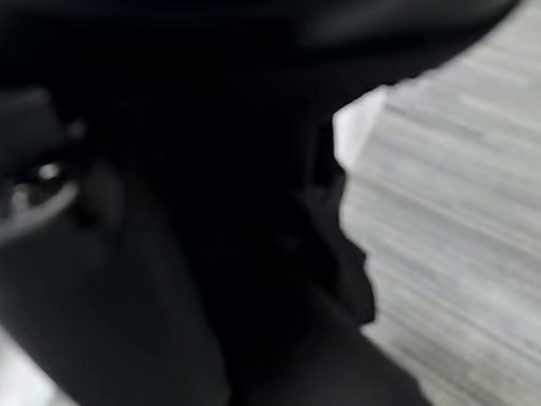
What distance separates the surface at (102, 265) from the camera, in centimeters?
Approximately 7.6 centimeters.
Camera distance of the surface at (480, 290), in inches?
Approximately 26.4 inches.
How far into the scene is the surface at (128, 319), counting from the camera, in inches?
Approximately 3.3 inches.
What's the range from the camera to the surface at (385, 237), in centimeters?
Approximately 73.0 centimeters.
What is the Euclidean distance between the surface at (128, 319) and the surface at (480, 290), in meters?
Approximately 0.709 meters.
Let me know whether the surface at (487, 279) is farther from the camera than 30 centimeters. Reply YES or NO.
YES.
